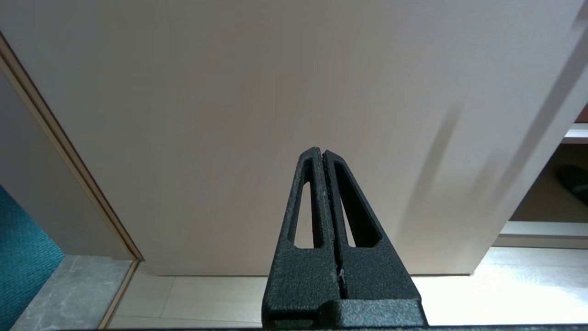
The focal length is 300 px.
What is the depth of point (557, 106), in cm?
51.5
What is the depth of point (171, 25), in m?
0.442
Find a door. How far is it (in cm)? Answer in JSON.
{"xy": [257, 91], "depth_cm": 50.6}
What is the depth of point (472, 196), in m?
0.657
